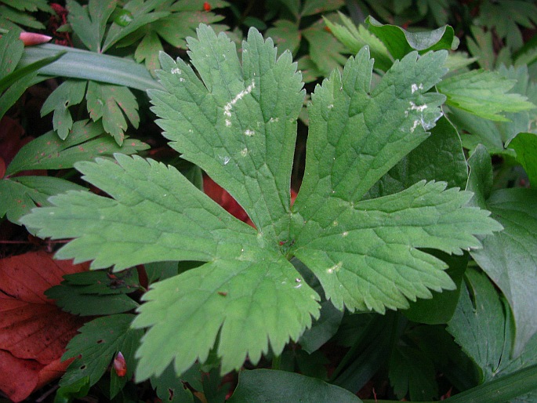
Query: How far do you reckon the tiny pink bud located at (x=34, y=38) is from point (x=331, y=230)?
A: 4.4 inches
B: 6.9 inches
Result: A
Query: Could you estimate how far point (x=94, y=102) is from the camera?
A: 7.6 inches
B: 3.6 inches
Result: A
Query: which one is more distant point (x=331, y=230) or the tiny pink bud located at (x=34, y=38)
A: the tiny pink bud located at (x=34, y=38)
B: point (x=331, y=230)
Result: A
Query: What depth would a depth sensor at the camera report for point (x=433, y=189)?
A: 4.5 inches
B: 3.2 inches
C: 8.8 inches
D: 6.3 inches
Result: D
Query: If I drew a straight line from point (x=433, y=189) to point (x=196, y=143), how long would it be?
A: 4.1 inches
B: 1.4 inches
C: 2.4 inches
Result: C
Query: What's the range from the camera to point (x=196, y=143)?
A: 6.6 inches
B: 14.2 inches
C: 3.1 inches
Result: A
